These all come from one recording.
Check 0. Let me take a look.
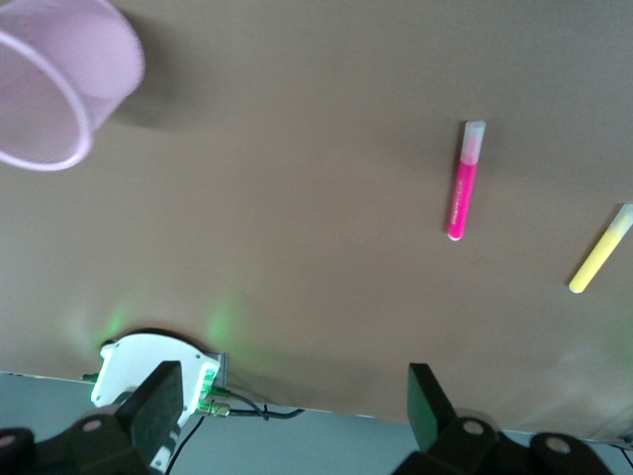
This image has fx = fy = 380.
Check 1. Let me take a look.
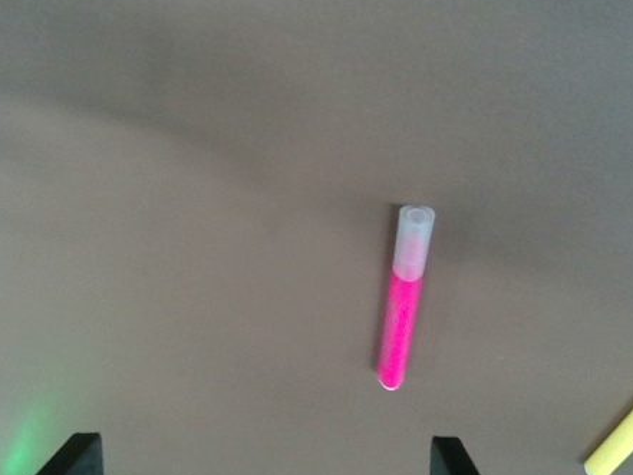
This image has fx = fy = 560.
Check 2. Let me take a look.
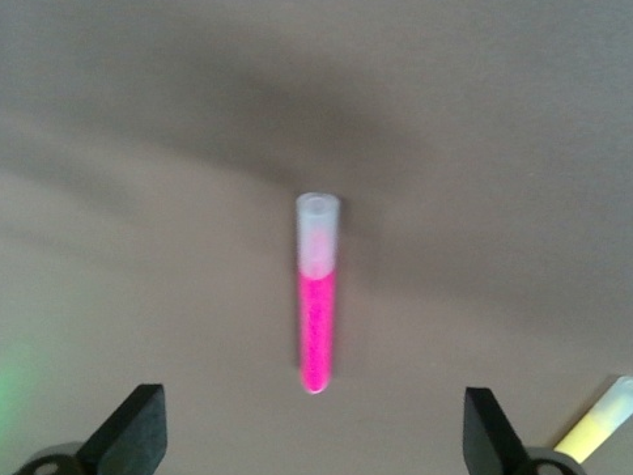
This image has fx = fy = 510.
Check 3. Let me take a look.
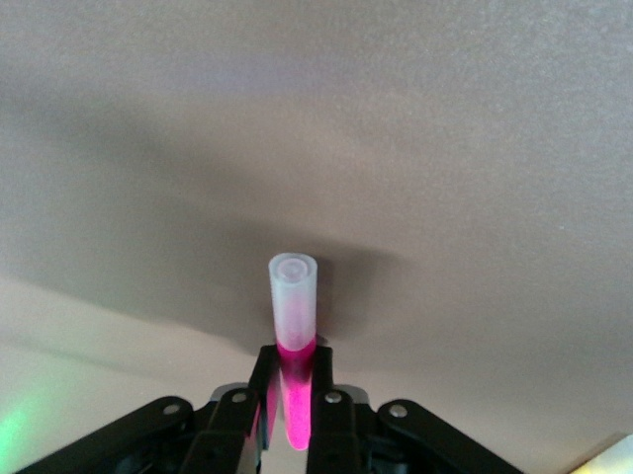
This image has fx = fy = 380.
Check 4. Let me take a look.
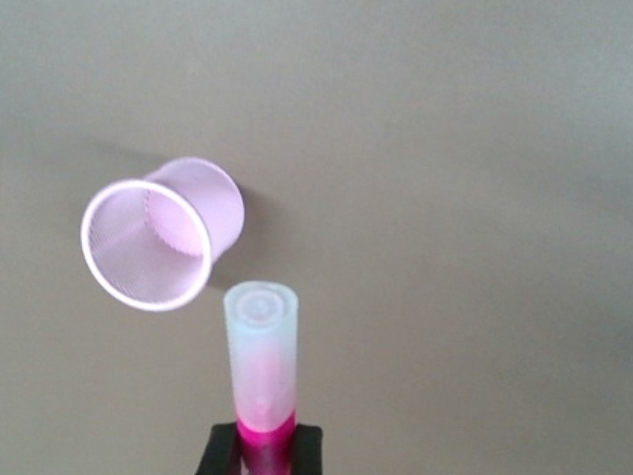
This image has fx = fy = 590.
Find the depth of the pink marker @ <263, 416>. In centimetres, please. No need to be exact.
Its depth is about 13 cm.
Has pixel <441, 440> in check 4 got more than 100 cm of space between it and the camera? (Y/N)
N
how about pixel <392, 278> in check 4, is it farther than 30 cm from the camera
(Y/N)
Y
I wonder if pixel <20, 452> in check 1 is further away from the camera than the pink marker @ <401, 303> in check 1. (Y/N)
Y
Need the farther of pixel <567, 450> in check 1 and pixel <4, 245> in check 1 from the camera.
Pixel <567, 450> in check 1, it's more distant.
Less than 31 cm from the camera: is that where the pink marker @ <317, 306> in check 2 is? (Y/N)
Y
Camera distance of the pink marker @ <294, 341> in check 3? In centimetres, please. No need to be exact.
It's roughly 14 cm from the lens.
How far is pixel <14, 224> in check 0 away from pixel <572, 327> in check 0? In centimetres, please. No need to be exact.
roughly 69 cm
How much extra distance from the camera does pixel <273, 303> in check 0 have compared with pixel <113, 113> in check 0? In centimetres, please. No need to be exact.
The gap is 18 cm.
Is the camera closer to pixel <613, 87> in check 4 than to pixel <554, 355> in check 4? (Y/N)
Y
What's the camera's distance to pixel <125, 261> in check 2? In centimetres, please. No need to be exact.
Roughly 24 cm from the viewpoint.
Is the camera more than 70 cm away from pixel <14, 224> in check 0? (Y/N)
N
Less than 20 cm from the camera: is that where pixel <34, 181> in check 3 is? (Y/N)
Y
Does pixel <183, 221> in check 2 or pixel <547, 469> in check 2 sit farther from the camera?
It would be pixel <183, 221> in check 2.
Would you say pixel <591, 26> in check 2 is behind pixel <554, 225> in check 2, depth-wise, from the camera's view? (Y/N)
N
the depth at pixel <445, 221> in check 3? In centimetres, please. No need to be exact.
11 cm, roughly.
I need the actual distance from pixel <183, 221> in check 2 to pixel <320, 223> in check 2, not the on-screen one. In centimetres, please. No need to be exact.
Somewhere around 6 cm.
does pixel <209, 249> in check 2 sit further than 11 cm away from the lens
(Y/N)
Y
